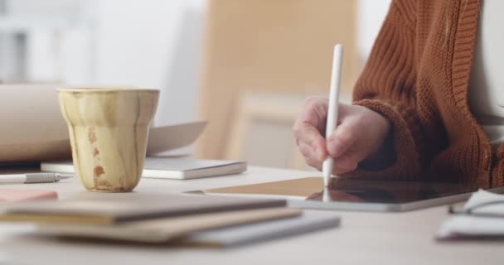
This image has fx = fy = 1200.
| true width of the ribbed knit cuff | 0.089 m. |
| estimated width of the yellow ceramic mug at (109,134) | 0.095 m. |
| farther from lens, the ribbed knit cuff or the tablet screen | The ribbed knit cuff. |
| length (the tablet screen) | 0.256 m. |
| camera-to-yellow ceramic mug at (109,134) distance | 1.100 m. |
